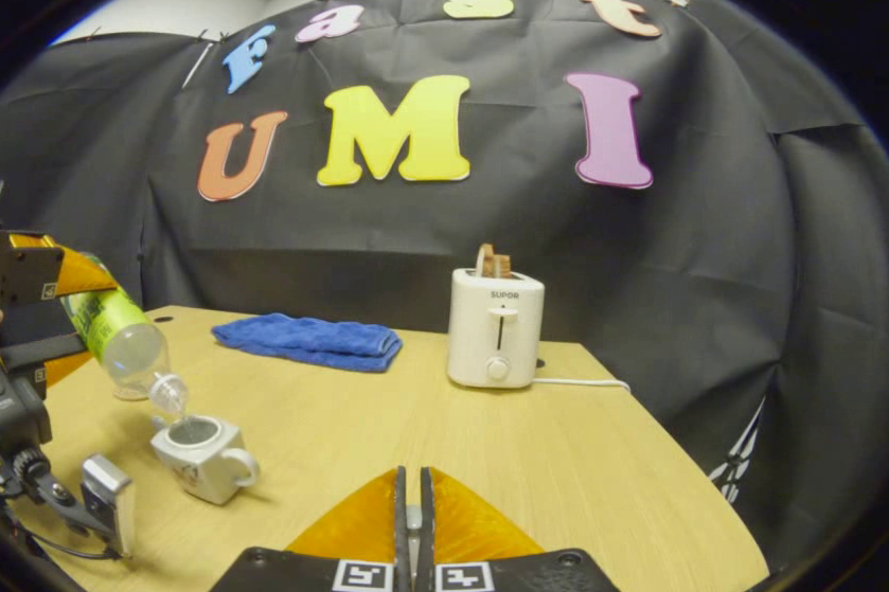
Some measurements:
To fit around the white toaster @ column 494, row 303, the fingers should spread 125 mm.
